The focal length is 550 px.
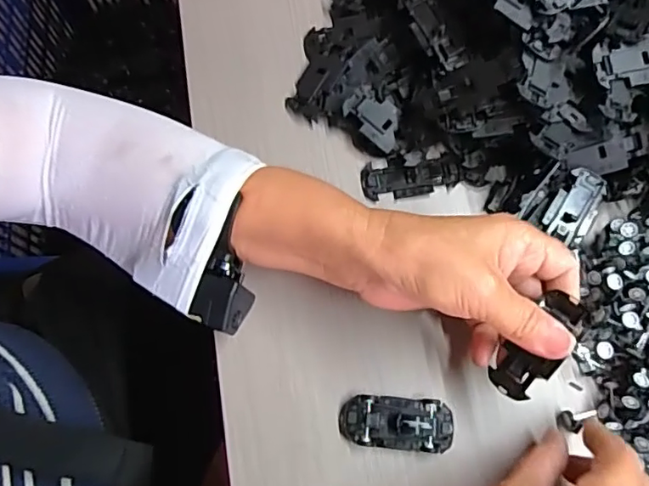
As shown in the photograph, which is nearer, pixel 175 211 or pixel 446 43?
pixel 175 211

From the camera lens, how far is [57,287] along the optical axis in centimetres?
51.5

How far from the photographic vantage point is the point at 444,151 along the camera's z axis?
387mm

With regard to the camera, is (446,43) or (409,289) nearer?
(409,289)

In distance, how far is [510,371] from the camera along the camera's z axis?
310 mm

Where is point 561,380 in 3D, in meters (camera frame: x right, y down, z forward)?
(0.151, 0.088, 0.349)

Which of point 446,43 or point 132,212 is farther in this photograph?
point 446,43

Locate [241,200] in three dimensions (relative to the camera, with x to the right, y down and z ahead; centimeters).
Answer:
(-4.6, -2.4, 30.6)

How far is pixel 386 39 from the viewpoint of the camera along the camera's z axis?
1.255 feet

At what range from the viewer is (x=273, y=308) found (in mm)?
347

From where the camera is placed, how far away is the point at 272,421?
1.105 ft

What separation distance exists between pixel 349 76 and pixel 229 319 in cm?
19.2

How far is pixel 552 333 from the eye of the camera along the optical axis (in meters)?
0.288

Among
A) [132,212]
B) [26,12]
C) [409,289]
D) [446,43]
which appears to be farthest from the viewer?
[26,12]

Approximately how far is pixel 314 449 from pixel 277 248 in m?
0.125

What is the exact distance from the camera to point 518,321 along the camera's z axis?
0.282m

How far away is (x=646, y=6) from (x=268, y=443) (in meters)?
0.354

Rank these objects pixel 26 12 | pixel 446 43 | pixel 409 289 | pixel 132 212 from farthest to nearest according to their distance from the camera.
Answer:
1. pixel 26 12
2. pixel 446 43
3. pixel 132 212
4. pixel 409 289

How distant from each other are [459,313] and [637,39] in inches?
8.02

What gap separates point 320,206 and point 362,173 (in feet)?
0.296

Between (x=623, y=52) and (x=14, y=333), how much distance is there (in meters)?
0.495

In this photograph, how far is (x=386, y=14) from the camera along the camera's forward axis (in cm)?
38.9

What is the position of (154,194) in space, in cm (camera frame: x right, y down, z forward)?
(-9.8, -2.8, 31.4)
